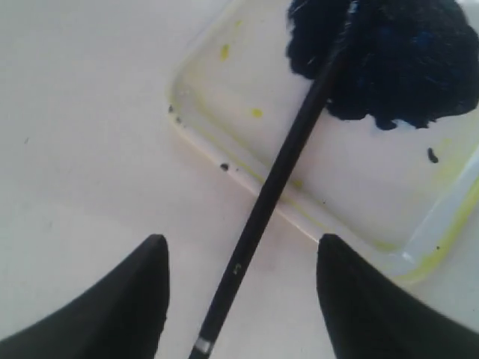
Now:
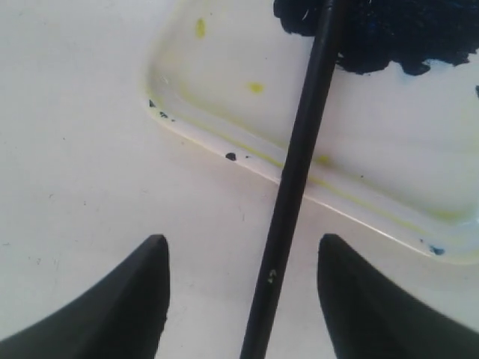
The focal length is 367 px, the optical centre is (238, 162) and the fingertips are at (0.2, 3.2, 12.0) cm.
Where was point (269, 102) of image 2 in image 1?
[264, 128]
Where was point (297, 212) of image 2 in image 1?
[267, 221]
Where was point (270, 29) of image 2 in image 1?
[279, 67]
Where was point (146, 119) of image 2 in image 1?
[162, 120]
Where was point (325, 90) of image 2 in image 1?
[310, 127]
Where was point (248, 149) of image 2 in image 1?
[240, 163]
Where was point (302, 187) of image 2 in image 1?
[276, 200]
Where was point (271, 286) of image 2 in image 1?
[235, 276]
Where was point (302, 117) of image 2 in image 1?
[289, 144]
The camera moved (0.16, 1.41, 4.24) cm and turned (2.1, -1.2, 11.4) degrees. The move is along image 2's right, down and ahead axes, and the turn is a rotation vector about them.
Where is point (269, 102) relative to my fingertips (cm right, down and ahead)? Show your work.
Same point in image 1: (264, 128)
Lens distortion: small
Corrected for the turn = (264, 128) rotated by (-2.1, 1.2, -11.4) degrees = (266, 136)
Shift in y = 136 - 102 = 34 px
Pixels from centre = 136 - 162 = -26 px
Depth = (focal length * move down - pixels from centre * move ahead) / shift = (367 * 1.41 - (-26) * 4.24) / 34 = (517.47 - (-110.24)) / 34 = 627.71 / 34 = 18.5 cm
Right of the camera = (x - centre x) * depth / focal length = (269 - 238) * 18.5 / 367 = 1.6 cm
Down from the camera = (y - centre y) * depth / focal length = (102 - 162) * 18.5 / 367 = -3.0 cm
Offset = (right, down, depth) - fingertips = (1.6, -3.0, 18.5) - (0.2, 3.2, 12.0) = (1.4, -6.2, 6.5) cm
If I closed now, would that point be between the fingertips? no
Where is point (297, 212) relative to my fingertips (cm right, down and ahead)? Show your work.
Same point in image 1: (267, 221)
Lens distortion: small
Corrected for the turn = (267, 221) rotated by (-2.1, 1.2, -11.4) degrees = (287, 227)
Shift in y = 227 - 212 = 15 px
Pixels from centre = 227 - 162 = 65 px
Depth = (focal length * move down - pixels from centre * move ahead) / shift = (367 * 1.41 - 65 * 4.24) / 15 = (517.47 - 275.6) / 15 = 241.87 / 15 = 16.1 cm
Right of the camera = (x - centre x) * depth / focal length = (297 - 238) * 16.1 / 367 = 2.6 cm
Down from the camera = (y - centre y) * depth / focal length = (212 - 162) * 16.1 / 367 = 2.2 cm
Offset = (right, down, depth) - fingertips = (2.6, 2.2, 16.1) - (0.2, 3.2, 12.0) = (2.4, -1.0, 4.1) cm
If I closed now, would that point be between the fingertips? no
